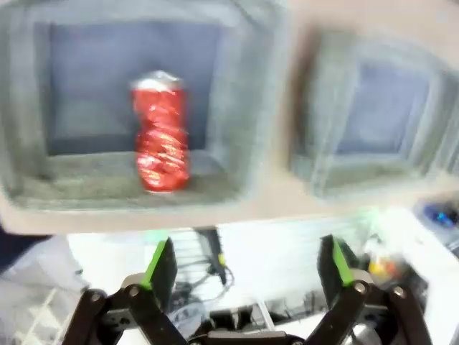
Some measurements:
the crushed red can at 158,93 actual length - 0.133 metres.
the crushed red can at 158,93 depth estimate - 0.231 metres.
